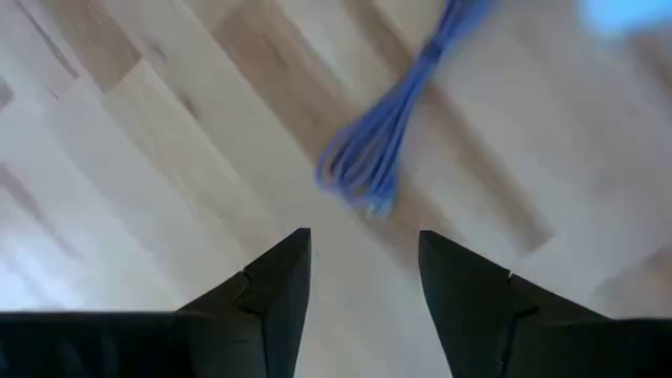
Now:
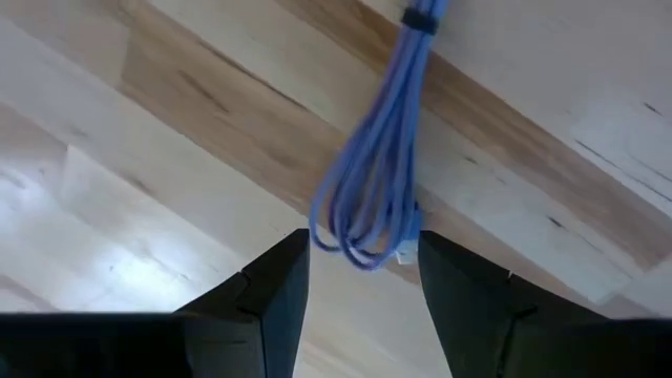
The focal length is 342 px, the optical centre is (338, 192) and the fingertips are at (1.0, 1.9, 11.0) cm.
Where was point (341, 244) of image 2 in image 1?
[336, 183]
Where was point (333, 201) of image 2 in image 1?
[339, 154]
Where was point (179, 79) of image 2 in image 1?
[262, 41]
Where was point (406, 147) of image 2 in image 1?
[400, 128]
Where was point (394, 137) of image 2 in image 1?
[394, 120]
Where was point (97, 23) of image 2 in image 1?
out of view
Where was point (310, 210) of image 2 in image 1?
[319, 158]
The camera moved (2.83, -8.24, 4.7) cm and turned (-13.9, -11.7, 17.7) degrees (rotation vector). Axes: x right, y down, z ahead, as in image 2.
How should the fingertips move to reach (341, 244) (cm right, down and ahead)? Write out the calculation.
Same point in image 1: (336, 183)
Lens distortion: small
Corrected for the turn = (336, 183) rotated by (13.9, 11.7, -17.7) degrees = (391, 88)
Disparity in y = 88 − 244 = -156 px
Pixels from centre = 88 − 192 = -104 px
Depth = (focal length × move down − pixels from centre × move ahead) ÷ disparity = (342 × (-8.24) − (-104) × 4.7) ÷ (-156) = (-2818.08 − (-488.8)) ÷ (-156) = -2329.28 ÷ (-156) = 14.9 cm
Right of the camera = (x − centre x) × depth ÷ focal length = (341 − 338) × 14.9 ÷ 342 = 0.1 cm
Down from the camera = (y − centre y) × depth ÷ focal length = (244 − 192) × 14.9 ÷ 342 = 2.3 cm
Offset = (right, down, depth) − fingertips = (0.1, 2.3, 14.9) − (1.0, 1.9, 11.0) = (-0.9, 0.4, 3.9) cm
Between the fingers? no
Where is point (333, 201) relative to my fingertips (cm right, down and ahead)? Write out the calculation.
Same point in image 1: (339, 154)
Lens distortion: small
Corrected for the turn = (339, 154) rotated by (13.9, 11.7, -17.7) degrees = (385, 56)
Disparity in y = 56 − 201 = -145 px
Pixels from centre = 56 − 192 = -136 px
Depth = (focal length × move down − pixels from centre × move ahead) ÷ disparity = (342 × (-8.24) − (-136) × 4.7) ÷ (-145) = (-2818.08 − (-639.2)) ÷ (-145) = -2178.88 ÷ (-145) = 15.0 cm
Right of the camera = (x − centre x) × depth ÷ focal length = (333 − 338) × 15.0 ÷ 342 = -0.2 cm
Down from the camera = (y − centre y) × depth ÷ focal length = (201 − 192) × 15.0 ÷ 342 = 0.4 cm
Offset = (right, down, depth) − fingertips = (-0.2, 0.4, 15.0) − (1.0, 1.9, 11.0) = (-1.2, -1.5, 4.0) cm
Between the fingers? no
